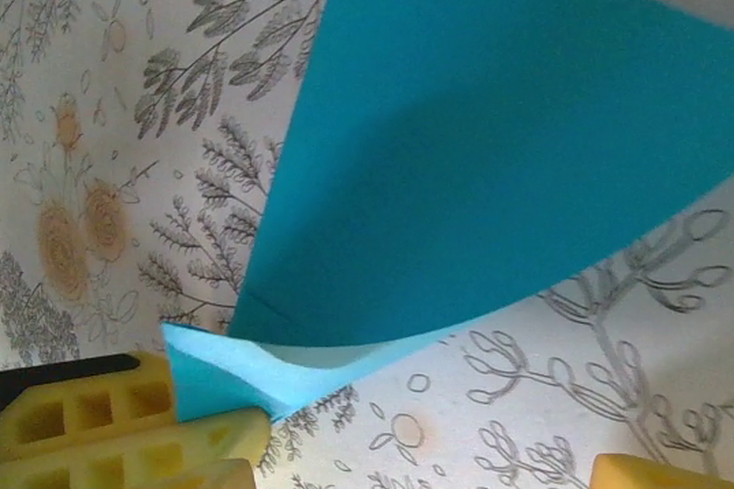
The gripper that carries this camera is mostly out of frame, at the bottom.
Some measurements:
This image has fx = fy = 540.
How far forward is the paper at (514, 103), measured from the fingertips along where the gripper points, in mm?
That'd be 32 millimeters.
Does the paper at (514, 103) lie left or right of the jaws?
Right, judging by the image.
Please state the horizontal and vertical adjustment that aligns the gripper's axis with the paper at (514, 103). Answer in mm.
The gripper should go 17 millimeters to the right and 60 millimeters up.
